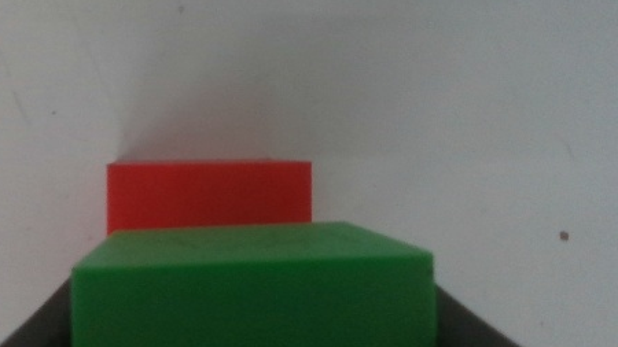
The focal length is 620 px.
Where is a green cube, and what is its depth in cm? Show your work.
Location: (250, 312)
Edge pixels: (72, 312), (436, 312)
Size in the image = 436 − 72 = 364 px
True size ≈ 5.6 cm
Depth = focal length × true size ÷ size in the image = 620 × 5.6 ÷ 364 = 9.5 cm
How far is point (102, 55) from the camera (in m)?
0.193
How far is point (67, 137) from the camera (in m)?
0.193
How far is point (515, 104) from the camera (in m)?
0.208
